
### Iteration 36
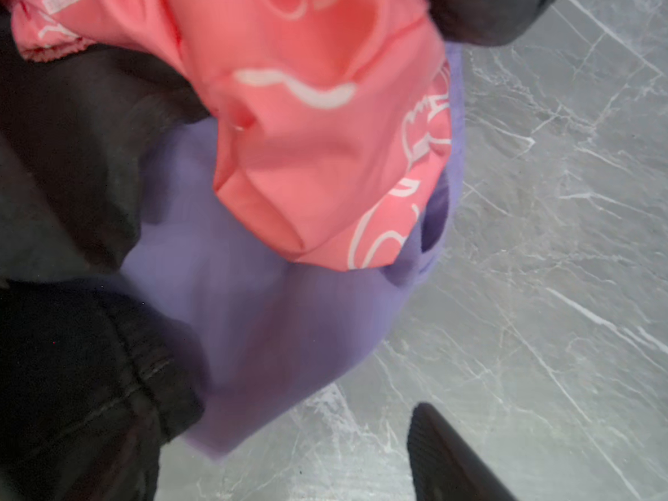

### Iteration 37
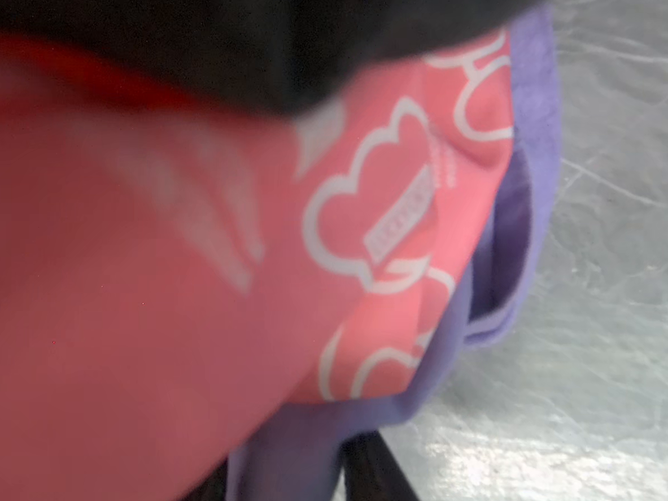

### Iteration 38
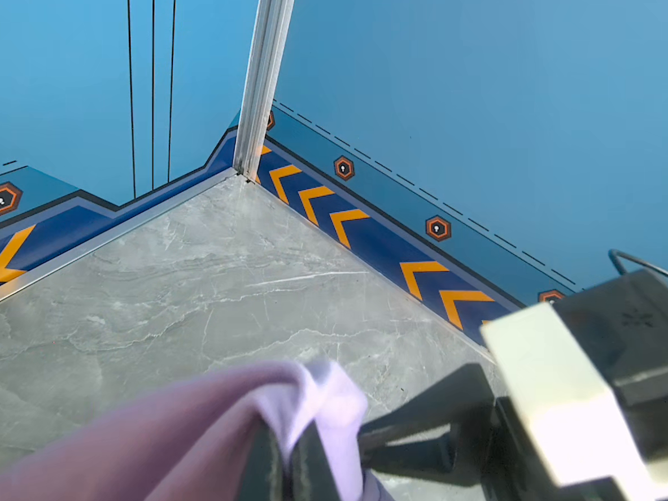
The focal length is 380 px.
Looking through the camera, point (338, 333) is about 60.1 cm away.
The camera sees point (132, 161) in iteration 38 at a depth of 56.6 cm.
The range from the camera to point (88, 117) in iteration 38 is 45.7 cm.
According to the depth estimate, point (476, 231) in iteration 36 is 19.6 cm from the camera.
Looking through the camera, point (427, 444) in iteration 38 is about 21.8 cm away.
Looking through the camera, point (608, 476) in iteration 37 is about 13.0 cm away.
